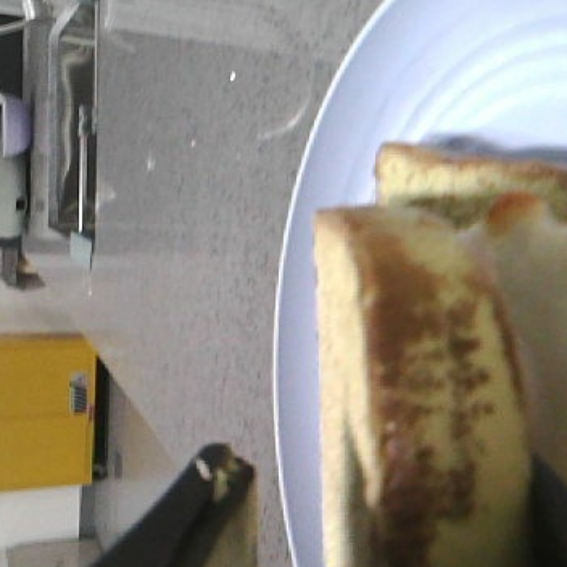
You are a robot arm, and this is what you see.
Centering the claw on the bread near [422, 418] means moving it 6 millimeters to the right and 24 millimeters up.
